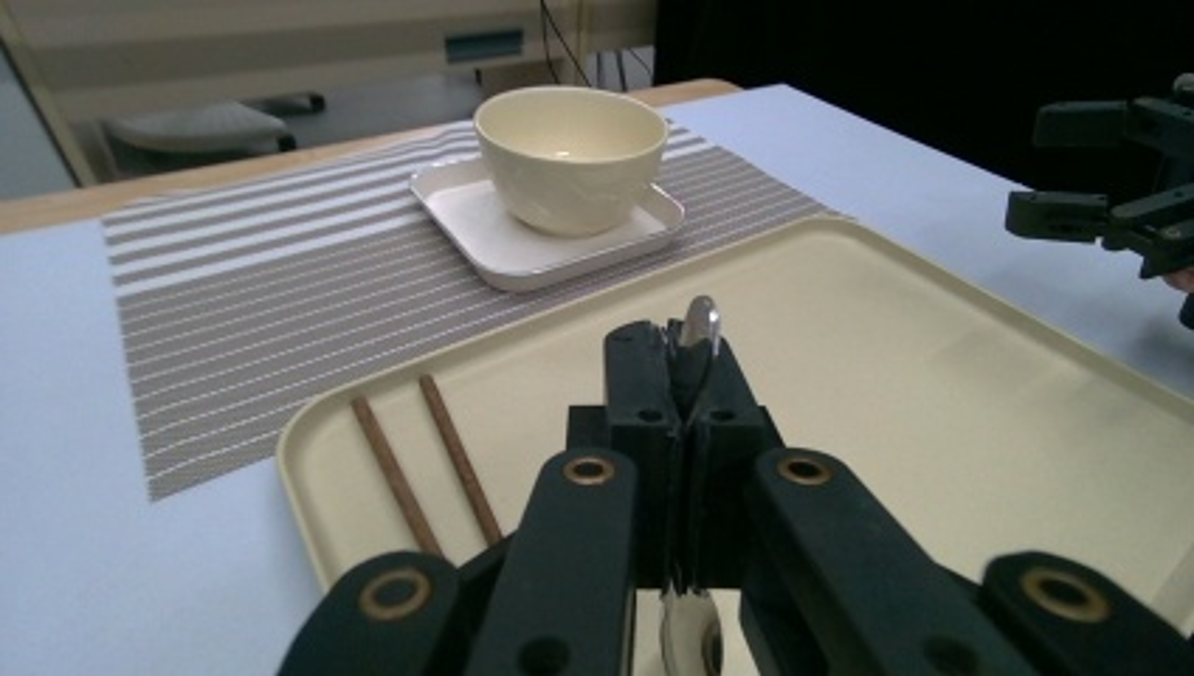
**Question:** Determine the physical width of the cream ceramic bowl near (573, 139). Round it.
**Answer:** 10 centimetres wide.

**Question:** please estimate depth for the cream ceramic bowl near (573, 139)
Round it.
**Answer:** Roughly 43 centimetres from the viewpoint.

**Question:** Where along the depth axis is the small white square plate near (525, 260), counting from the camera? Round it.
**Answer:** Roughly 38 centimetres from the viewpoint.

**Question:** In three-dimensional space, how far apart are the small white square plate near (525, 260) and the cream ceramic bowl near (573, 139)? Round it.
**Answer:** My estimate is 11 centimetres.

